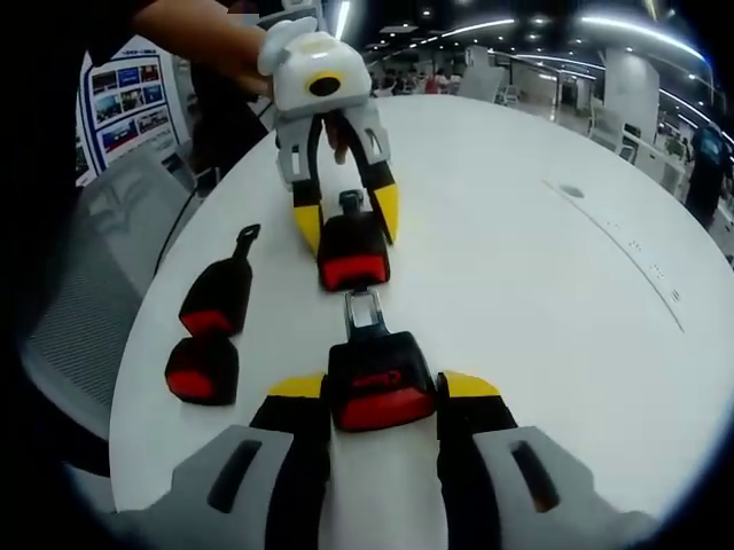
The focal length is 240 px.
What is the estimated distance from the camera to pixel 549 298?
148mm

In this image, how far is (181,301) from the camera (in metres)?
0.19

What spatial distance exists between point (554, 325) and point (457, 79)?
4929 millimetres

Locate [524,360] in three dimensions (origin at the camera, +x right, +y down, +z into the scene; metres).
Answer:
(0.091, 0.054, 0.120)

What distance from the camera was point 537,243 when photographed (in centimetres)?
19.3

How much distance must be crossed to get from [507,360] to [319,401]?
4.27 inches

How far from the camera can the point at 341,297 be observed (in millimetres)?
175

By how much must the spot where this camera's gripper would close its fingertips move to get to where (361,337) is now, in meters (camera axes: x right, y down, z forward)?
(-0.011, -0.025, 0.009)

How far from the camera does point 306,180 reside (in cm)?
18.1

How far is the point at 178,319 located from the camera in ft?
0.57

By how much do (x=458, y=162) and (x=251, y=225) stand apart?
0.31m

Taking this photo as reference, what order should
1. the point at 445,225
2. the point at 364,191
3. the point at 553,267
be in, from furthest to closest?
the point at 364,191 > the point at 445,225 > the point at 553,267

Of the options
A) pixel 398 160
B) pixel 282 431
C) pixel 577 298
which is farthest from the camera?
pixel 398 160

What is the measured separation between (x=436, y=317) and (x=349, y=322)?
0.184ft

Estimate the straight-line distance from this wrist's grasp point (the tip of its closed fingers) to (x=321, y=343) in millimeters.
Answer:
46

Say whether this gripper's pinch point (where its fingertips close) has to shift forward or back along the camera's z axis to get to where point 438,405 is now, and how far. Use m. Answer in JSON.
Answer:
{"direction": "back", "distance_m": 0.030}

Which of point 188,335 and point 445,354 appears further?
point 188,335

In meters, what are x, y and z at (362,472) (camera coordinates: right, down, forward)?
(-0.005, 0.099, 0.089)

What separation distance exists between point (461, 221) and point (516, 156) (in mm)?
262

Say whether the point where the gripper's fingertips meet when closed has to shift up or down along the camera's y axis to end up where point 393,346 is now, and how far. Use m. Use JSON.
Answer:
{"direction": "up", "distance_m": 0.023}

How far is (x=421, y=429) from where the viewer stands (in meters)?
0.10

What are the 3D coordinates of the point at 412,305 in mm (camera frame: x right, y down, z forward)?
(26, 23, 162)

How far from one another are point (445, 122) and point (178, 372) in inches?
27.56

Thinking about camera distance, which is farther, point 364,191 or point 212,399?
point 364,191

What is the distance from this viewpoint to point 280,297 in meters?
0.18

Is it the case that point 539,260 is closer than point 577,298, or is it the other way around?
point 577,298

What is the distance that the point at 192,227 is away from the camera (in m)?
0.32
